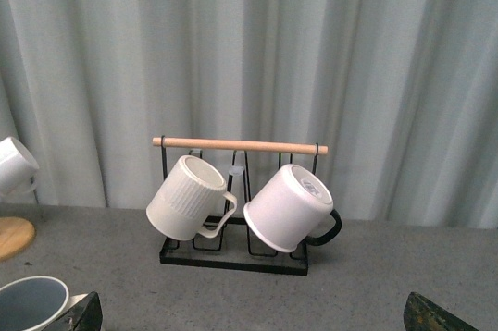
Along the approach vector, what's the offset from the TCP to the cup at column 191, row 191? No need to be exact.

around 14 inches

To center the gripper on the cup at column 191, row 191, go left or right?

left

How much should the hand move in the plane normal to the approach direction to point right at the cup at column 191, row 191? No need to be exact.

left: 2 inches and down: 6 inches

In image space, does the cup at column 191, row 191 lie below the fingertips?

no

